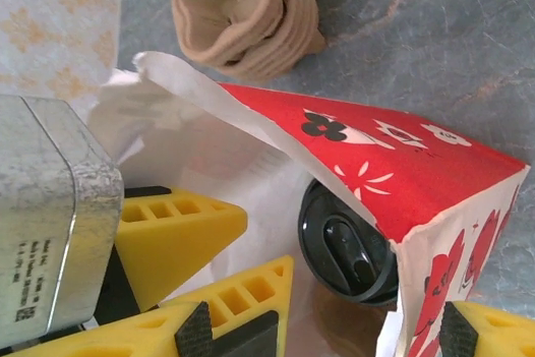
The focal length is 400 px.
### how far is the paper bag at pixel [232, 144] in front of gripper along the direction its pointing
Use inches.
That'd be 4.8 inches.

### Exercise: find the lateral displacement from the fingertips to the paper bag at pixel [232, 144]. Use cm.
Just about 4.8 centimeters left.

